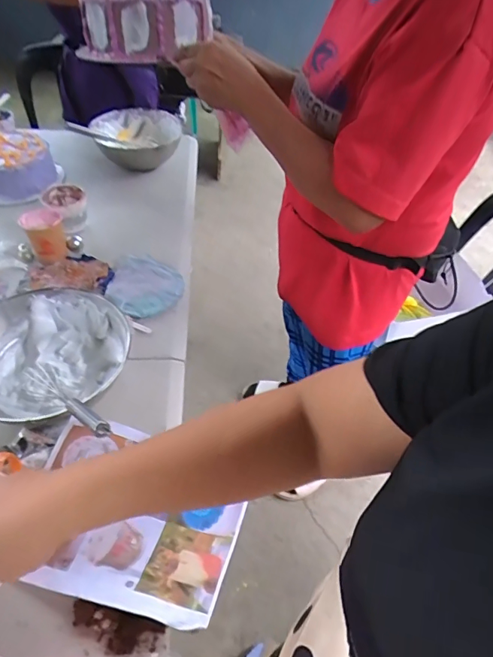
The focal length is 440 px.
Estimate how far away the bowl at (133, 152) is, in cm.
122.4
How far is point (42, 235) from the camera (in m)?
0.855
